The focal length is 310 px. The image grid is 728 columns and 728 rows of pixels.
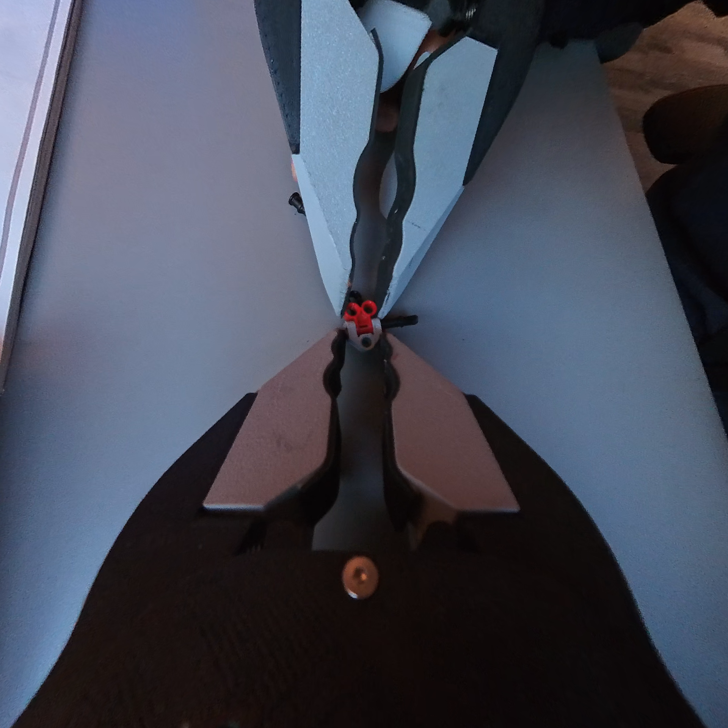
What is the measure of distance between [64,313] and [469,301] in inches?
7.77

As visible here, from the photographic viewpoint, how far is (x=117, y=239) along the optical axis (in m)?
0.147

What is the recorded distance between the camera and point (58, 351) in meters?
0.131

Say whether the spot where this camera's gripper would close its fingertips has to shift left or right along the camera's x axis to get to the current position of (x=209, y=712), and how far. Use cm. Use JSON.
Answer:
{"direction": "left", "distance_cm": 1.9}

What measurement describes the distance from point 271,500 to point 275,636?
0.025m

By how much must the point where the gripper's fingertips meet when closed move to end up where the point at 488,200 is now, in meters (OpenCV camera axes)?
(0.080, -0.089, 0.043)

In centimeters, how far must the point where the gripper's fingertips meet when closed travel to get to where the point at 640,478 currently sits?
17.0

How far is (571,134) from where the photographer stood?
0.224m

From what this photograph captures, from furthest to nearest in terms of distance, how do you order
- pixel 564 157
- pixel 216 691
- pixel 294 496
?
pixel 564 157
pixel 294 496
pixel 216 691

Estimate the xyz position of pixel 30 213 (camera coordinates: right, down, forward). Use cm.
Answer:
(-15.2, -6.9, 14.0)

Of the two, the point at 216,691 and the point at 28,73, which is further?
the point at 28,73

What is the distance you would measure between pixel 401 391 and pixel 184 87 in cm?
21.6

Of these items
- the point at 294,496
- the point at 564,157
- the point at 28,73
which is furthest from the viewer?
the point at 564,157

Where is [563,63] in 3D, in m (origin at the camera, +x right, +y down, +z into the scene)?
(0.158, -0.237, 0.242)

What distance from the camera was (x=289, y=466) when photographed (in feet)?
0.238

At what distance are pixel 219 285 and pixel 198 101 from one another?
0.379 feet

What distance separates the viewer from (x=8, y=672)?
4.10 inches

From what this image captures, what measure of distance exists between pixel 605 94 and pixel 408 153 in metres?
0.254

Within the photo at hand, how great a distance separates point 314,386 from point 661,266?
254 millimetres

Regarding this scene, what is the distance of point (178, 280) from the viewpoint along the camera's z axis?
0.148 m

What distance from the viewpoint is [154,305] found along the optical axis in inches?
5.63

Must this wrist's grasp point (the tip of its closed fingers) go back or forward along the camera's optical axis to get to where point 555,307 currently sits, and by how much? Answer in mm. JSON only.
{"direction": "forward", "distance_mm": 32}

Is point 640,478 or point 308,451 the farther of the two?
point 640,478

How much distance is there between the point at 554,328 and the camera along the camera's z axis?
7.10 inches

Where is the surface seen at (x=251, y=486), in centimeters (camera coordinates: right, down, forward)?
(-2.5, 2.7, 6.8)

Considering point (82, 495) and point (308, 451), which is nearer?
point (308, 451)

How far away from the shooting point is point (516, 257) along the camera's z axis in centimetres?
18.8
